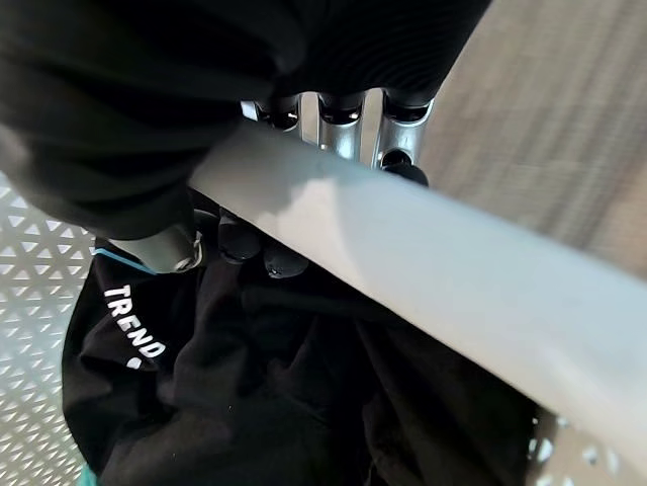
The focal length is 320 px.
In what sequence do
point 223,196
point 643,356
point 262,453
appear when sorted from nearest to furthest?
point 643,356
point 223,196
point 262,453

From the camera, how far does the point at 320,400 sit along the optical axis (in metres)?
0.129

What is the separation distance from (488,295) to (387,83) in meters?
0.057

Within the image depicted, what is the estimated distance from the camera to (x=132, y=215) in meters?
0.072

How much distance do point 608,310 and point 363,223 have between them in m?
0.055

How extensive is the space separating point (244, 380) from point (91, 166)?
0.103m

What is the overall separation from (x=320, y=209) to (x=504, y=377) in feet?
0.198

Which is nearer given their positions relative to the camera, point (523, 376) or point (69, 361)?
point (523, 376)

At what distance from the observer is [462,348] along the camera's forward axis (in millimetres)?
78

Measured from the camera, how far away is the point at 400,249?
3.14 inches

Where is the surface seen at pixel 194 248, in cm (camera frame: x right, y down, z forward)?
(-3.6, -0.3, 10.2)

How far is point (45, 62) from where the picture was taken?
1.77 inches

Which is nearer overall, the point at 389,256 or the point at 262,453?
the point at 389,256

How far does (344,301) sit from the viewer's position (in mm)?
115

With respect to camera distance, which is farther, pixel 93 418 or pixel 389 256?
pixel 93 418

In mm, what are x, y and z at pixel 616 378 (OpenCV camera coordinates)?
(63, 25, 64)

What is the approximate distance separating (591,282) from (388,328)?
0.061 metres

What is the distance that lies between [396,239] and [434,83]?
44mm

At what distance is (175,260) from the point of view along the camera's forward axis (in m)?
0.097

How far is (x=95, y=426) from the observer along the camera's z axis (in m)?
0.164

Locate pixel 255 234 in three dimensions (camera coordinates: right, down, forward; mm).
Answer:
(-19, -8, 111)

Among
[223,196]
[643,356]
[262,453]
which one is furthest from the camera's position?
[262,453]

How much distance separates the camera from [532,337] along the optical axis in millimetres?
69
